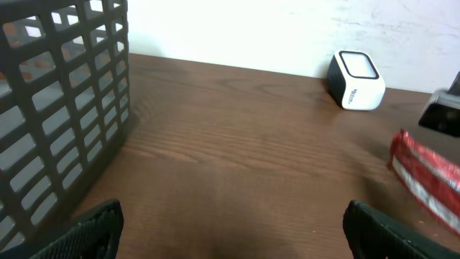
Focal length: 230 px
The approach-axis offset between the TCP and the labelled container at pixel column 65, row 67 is 111 mm.
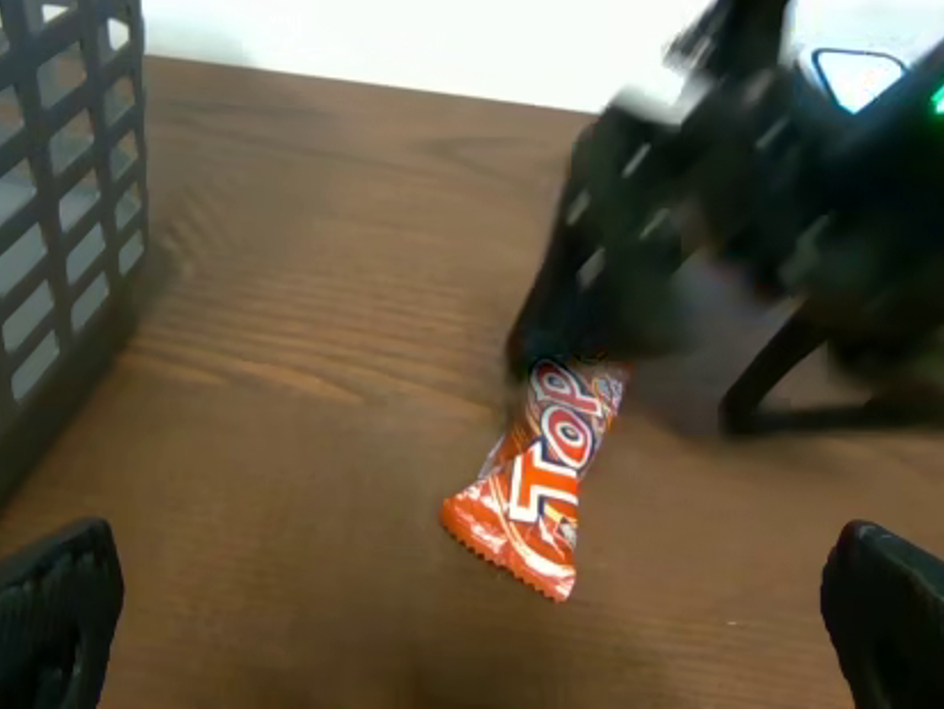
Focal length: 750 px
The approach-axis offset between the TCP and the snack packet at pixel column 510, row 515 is 136 mm.
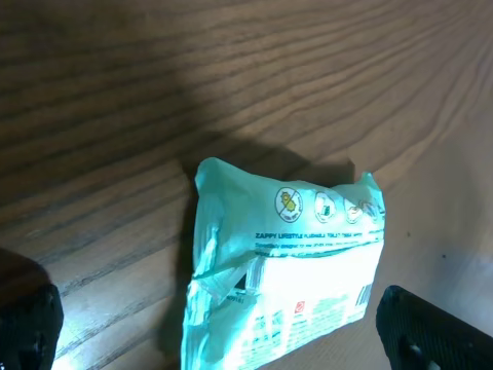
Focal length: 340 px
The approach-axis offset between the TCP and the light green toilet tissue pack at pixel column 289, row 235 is 24 mm.
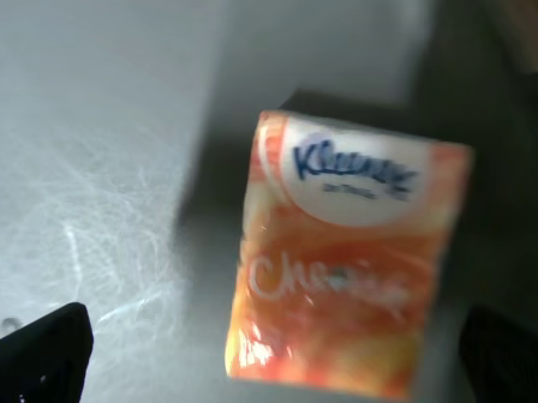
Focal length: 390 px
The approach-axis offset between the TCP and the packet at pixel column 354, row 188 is 17 mm.
